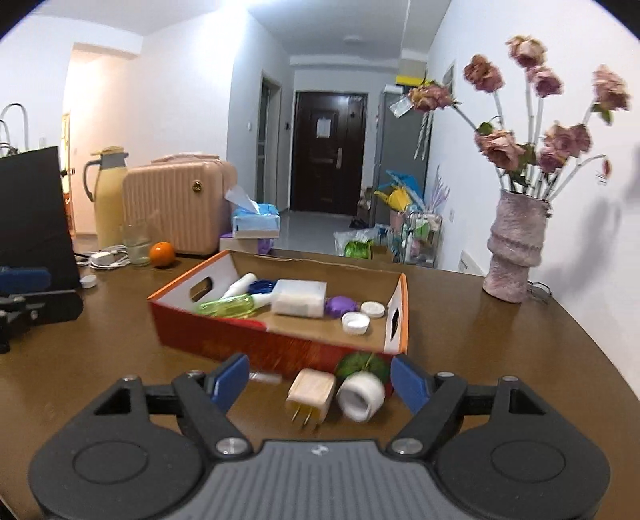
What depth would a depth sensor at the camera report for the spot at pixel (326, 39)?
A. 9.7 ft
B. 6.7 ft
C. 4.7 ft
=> A. 9.7 ft
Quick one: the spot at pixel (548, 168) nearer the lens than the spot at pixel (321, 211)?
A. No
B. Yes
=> B. Yes
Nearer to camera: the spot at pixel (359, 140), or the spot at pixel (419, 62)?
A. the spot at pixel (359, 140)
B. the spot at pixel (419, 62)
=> B. the spot at pixel (419, 62)
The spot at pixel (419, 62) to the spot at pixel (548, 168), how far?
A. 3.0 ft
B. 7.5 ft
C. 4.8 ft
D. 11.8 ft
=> D. 11.8 ft
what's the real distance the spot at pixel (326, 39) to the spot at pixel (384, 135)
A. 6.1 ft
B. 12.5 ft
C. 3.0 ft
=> A. 6.1 ft
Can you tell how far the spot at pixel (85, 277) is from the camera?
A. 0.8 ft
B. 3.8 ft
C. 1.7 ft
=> C. 1.7 ft
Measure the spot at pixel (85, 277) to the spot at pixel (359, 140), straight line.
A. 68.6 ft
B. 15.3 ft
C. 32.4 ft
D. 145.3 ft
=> B. 15.3 ft
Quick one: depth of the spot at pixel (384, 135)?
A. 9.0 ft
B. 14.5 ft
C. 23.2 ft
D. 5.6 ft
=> A. 9.0 ft
